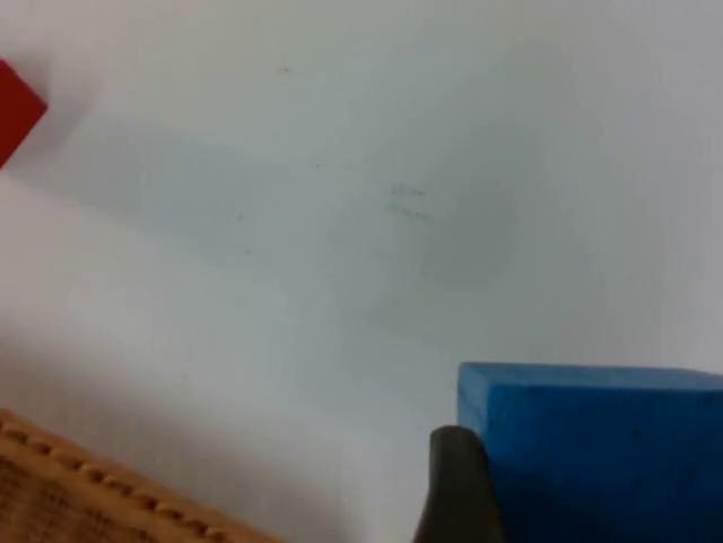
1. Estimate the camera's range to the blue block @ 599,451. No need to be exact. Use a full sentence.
The range from the camera to the blue block @ 599,451 is 11 cm.
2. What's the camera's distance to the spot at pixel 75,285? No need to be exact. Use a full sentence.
In this image, the depth of the spot at pixel 75,285 is roughly 37 cm.
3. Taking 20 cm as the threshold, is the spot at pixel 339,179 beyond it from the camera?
Yes
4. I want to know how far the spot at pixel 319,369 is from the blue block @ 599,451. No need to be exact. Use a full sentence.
distance from the spot at pixel 319,369 to the blue block @ 599,451 is roughly 26 cm
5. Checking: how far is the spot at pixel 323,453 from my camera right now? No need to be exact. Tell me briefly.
The depth of the spot at pixel 323,453 is 35 cm.
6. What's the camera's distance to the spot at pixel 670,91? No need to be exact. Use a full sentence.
As far as I can tell, the spot at pixel 670,91 is 40 cm from the camera.
